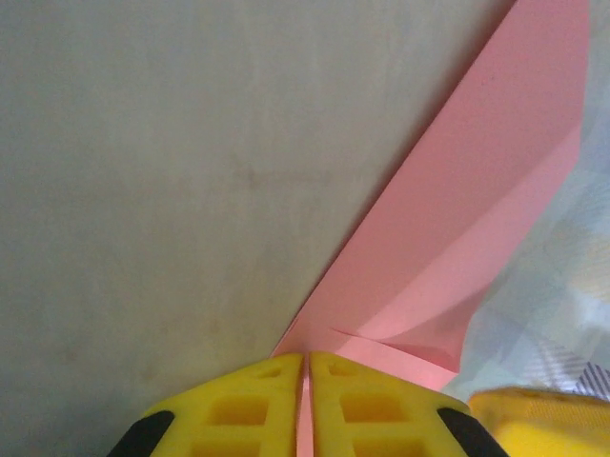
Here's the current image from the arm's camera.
[INFO] depth to point (542, 137): 13.0 cm.
[INFO] front-most of point (382, 335), point (437, 386): Point (382, 335).
[INFO] point (253, 375) distance from viewpoint: 7.6 cm.
